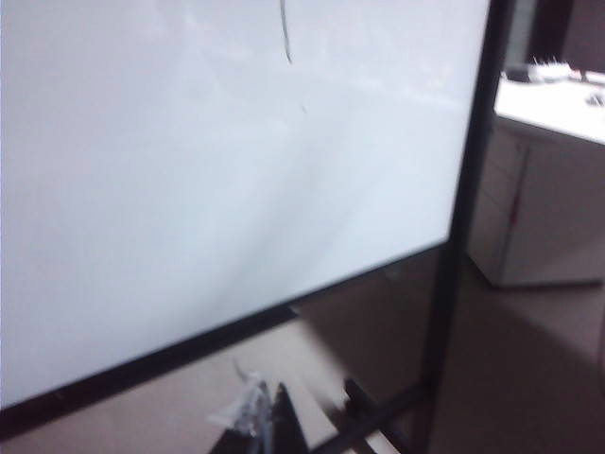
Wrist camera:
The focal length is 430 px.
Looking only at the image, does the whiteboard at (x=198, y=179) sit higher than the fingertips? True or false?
true
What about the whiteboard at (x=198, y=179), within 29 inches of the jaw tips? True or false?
true
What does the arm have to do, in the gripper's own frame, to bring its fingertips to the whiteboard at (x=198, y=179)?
left 4.1 inches; down 3.4 inches; forward 13.1 inches
